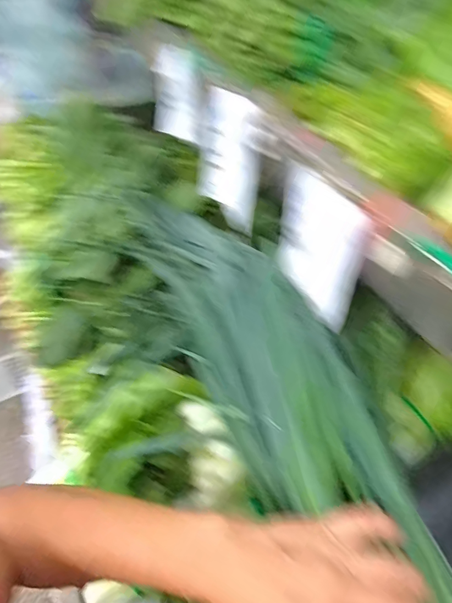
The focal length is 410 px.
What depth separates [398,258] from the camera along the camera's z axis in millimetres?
340

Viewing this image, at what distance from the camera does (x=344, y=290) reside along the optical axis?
410mm

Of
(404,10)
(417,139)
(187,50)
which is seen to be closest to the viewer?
(417,139)

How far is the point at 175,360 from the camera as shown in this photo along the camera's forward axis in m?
0.55

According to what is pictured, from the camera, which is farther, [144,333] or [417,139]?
[144,333]

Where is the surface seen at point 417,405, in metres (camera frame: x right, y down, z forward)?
(0.308, 0.167, 0.663)

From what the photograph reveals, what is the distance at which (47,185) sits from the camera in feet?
2.56

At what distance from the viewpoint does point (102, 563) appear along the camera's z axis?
285 millimetres

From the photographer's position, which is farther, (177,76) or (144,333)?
(177,76)

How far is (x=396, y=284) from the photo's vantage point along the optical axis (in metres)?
0.35

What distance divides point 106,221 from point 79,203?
6.4cm

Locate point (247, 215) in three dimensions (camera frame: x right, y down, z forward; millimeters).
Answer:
(27, -110, 528)

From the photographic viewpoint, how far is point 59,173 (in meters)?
0.77

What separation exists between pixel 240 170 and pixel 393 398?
0.44 metres

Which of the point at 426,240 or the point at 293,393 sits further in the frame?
the point at 293,393

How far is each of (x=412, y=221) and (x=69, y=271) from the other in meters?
0.44

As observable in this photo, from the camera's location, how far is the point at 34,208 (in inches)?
31.46

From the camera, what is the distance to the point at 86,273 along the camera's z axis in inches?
22.24

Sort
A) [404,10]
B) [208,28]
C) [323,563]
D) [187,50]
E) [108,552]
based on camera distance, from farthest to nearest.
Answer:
[187,50]
[208,28]
[404,10]
[108,552]
[323,563]

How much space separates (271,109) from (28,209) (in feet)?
1.83

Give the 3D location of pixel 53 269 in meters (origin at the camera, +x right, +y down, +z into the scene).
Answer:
(-0.247, -0.045, 0.591)

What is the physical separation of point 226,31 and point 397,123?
1.042 ft

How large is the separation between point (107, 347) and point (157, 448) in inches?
9.34
